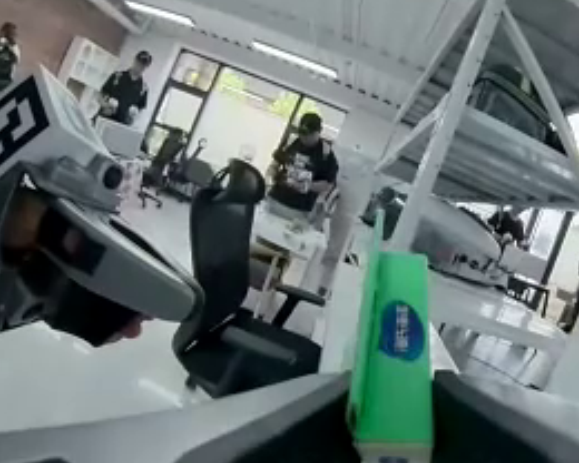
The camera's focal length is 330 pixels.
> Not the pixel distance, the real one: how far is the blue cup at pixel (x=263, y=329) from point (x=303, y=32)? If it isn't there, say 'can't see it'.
can't see it
> Give the pixel coordinates of any package. If it isn't there, say 'can't see it'.
(x=388, y=348)
